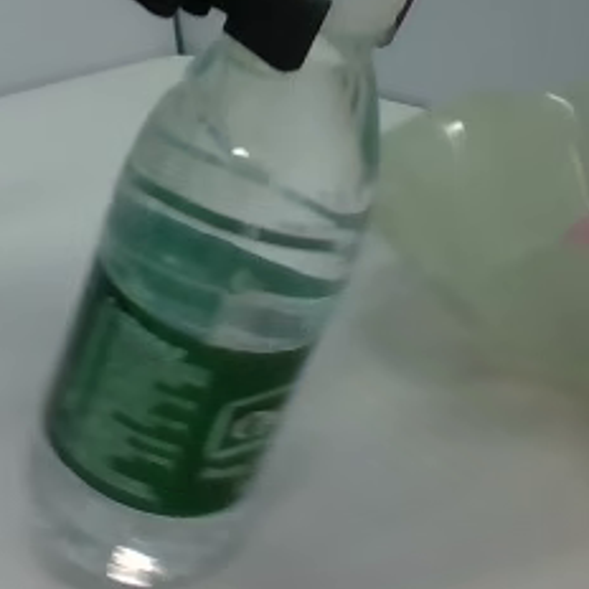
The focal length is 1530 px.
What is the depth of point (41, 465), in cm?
40.2
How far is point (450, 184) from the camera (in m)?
0.569
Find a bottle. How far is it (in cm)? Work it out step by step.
Pixel: (234, 222)
Endpoints: (113, 208), (344, 286)
Size in pixels = √((344 - 113)² + (286 - 208)²) = 244 px
True size ≈ 5.8 cm
Depth = focal length × true size / size in pixels = 1530 × 5.8 / 244 = 36.4 cm
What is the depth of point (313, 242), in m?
0.352
